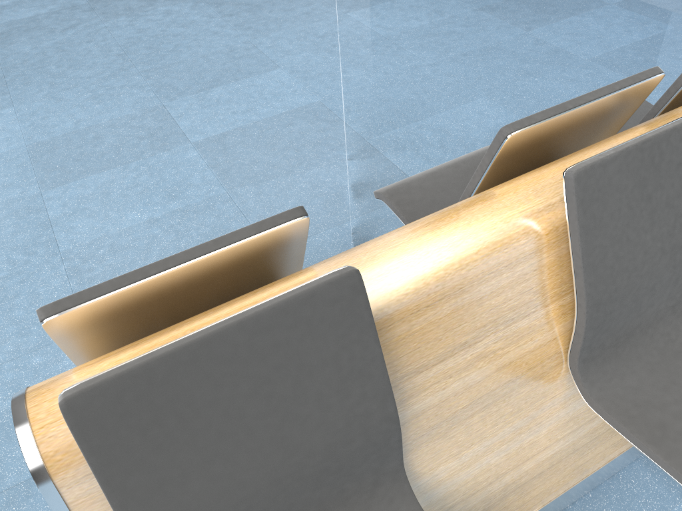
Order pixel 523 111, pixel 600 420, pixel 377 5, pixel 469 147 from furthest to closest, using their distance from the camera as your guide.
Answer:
pixel 377 5
pixel 523 111
pixel 469 147
pixel 600 420

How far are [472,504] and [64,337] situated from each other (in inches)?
38.1

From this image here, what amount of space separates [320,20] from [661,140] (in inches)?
129

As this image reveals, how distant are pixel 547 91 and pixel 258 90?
159 cm

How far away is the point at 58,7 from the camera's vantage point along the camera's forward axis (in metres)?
4.57

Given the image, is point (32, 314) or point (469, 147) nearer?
point (32, 314)

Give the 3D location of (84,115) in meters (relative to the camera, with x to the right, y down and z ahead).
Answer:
(-1.42, -0.78, 3.28)

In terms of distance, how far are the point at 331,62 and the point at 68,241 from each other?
190cm

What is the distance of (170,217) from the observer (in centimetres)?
256

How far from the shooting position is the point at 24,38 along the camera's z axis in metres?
4.15

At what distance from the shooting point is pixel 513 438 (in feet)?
4.50

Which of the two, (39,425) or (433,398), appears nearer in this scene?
(39,425)

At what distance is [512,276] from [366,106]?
2.12 meters

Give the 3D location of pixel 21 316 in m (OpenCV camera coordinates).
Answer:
(-1.18, 0.22, 2.18)

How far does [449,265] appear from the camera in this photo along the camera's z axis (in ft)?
3.78

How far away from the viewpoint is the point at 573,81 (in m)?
3.21

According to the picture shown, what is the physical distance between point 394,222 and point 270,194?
1.93ft

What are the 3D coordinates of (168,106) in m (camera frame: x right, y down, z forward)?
(-0.96, -0.83, 3.30)

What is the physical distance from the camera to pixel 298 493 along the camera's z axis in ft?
3.45

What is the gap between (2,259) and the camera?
95.4 inches

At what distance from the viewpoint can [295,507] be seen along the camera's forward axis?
1.07 m

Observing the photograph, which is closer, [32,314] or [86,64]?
[32,314]

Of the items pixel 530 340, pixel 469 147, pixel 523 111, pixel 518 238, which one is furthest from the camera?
pixel 523 111
